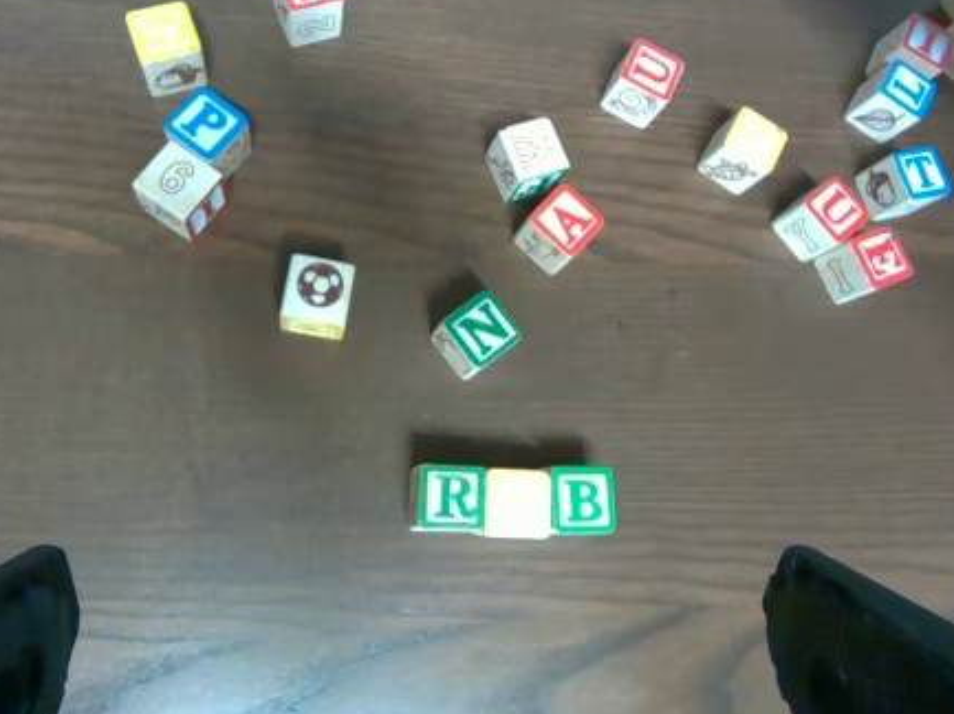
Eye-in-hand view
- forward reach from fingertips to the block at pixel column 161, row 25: 31 centimetres.
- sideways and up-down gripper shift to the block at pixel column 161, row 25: 12 centimetres left, then 6 centimetres up.
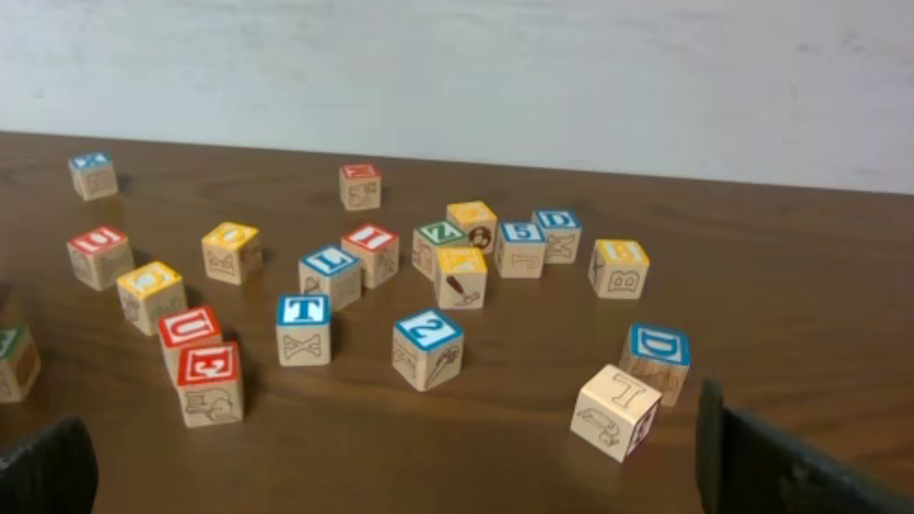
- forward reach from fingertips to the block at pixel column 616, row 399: 17 centimetres.
